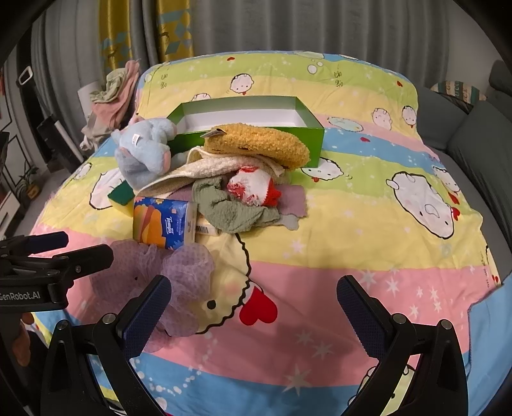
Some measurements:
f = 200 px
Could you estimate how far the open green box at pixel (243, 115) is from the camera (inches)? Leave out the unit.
16.3
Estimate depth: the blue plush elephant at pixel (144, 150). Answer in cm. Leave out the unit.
17.3
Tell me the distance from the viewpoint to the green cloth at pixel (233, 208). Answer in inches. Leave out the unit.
7.9
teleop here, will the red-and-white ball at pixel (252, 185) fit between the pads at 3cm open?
No
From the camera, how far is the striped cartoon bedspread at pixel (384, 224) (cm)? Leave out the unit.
21.7
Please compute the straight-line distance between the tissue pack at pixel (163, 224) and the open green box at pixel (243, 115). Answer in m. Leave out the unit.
0.341
